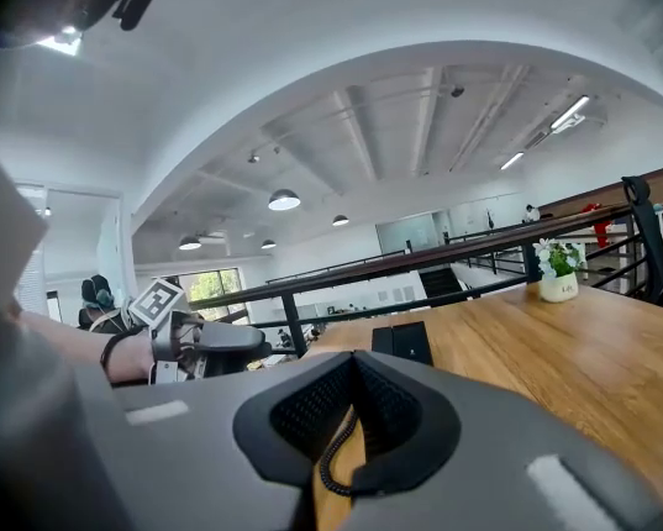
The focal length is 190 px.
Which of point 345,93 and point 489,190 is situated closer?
point 345,93

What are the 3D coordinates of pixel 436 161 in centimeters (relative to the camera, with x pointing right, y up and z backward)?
(319.5, 325.5, -472.8)

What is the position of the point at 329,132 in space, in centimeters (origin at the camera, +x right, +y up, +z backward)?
(-10.8, 275.3, -337.0)

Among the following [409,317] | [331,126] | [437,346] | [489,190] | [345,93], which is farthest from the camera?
[489,190]

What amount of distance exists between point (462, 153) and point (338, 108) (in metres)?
3.779

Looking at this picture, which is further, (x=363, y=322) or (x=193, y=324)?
(x=363, y=322)

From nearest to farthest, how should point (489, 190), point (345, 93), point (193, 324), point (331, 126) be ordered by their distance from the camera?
point (193, 324), point (345, 93), point (331, 126), point (489, 190)

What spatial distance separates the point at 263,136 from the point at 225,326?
3.899 metres

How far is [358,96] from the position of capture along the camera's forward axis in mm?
2469

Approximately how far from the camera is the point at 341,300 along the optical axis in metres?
6.729

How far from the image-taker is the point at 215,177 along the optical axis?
3646 mm

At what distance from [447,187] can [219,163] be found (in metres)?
6.753

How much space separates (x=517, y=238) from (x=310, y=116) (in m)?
3.608

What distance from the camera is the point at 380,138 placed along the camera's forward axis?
378.4 centimetres

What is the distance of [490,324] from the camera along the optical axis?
0.414 metres

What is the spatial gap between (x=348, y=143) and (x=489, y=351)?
4.697 meters

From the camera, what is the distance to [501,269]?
262.8 cm

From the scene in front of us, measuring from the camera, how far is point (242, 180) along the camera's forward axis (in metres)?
4.226

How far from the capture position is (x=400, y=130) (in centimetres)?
348.9

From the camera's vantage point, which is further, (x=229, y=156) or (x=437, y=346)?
(x=229, y=156)

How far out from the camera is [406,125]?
10.810ft

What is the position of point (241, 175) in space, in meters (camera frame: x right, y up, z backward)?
(-2.221, 2.133, -4.071)

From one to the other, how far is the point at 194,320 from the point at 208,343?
3.8 centimetres
